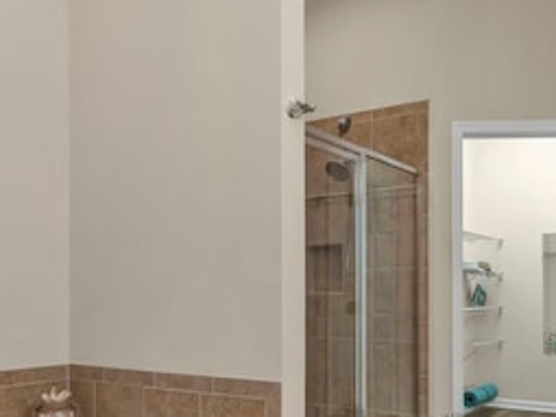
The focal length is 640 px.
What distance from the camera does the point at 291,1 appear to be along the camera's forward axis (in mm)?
2166

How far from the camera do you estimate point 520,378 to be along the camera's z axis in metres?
5.73

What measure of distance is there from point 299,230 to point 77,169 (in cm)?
104

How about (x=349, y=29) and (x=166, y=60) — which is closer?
(x=166, y=60)

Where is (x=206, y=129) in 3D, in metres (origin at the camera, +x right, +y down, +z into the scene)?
(-0.23, -0.26, 2.28)

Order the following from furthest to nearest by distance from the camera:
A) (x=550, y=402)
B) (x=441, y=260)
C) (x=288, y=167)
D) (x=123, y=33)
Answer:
(x=550, y=402) → (x=441, y=260) → (x=123, y=33) → (x=288, y=167)

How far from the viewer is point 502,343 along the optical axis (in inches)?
232

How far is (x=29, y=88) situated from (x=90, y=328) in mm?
940

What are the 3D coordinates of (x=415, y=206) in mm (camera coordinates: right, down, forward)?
(735, -6, 3334)

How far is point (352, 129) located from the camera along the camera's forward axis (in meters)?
3.66

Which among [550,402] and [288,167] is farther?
[550,402]

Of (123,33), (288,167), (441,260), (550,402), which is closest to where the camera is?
(288,167)

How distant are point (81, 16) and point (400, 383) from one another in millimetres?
2168

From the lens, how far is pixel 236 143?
219 centimetres

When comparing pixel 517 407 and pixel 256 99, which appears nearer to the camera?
pixel 256 99

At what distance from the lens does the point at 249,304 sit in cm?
209

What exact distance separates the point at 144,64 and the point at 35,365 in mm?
1209

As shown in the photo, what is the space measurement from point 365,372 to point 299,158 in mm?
1241

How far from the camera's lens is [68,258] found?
264 cm

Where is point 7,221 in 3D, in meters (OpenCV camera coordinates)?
(-0.99, 0.06, 2.50)

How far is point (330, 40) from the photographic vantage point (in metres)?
3.89

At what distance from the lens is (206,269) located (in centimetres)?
221

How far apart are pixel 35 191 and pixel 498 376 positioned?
15.6 ft
